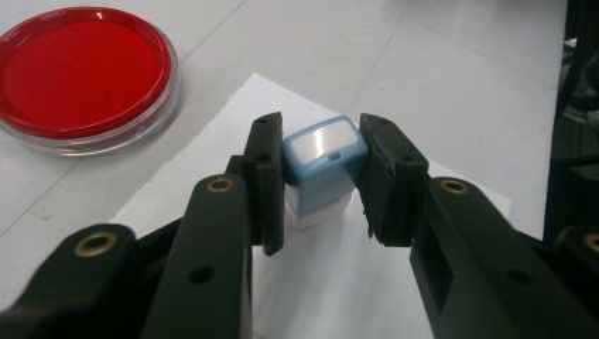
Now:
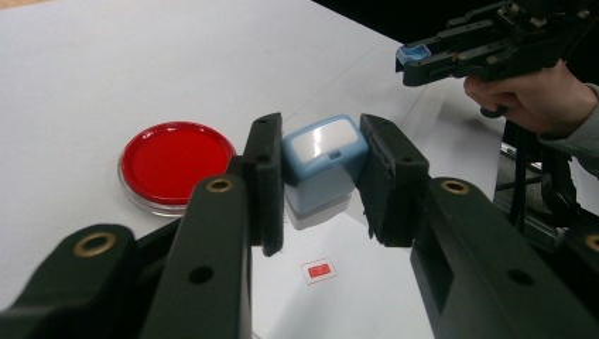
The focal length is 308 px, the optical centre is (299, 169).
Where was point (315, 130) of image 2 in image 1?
moved
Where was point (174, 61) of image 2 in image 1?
out of view
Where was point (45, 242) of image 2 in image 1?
out of view
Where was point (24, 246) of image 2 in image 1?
out of view
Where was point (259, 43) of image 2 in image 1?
out of view
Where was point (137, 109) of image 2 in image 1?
out of view
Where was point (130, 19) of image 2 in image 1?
out of view
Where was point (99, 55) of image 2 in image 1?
out of view
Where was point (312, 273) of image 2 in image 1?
hidden
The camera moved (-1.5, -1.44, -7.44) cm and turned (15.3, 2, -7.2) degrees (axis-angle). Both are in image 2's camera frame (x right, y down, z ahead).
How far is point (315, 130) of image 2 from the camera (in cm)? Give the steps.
In image 1: it moved, so can't triangulate
Estimated depth ~ 9.5 cm
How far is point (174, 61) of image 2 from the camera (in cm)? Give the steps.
In image 1: out of view, so can't triangulate
Estimated depth ~ 31.5 cm
